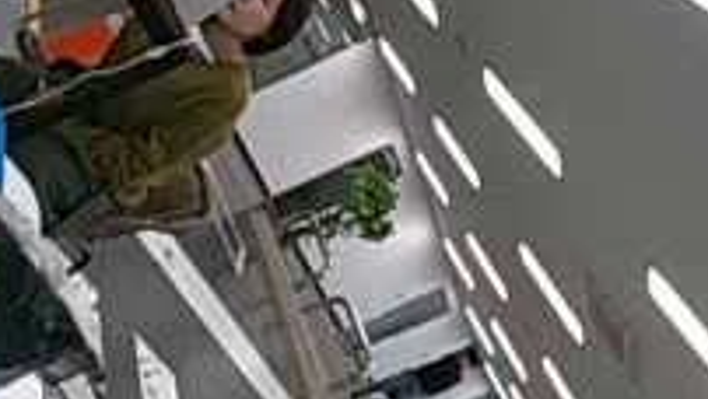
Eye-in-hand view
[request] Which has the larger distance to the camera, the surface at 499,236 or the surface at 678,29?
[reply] the surface at 499,236
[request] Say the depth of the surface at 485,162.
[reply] 7.92 m
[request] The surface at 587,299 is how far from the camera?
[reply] 6.69 m
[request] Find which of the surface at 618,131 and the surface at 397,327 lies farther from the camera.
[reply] the surface at 397,327
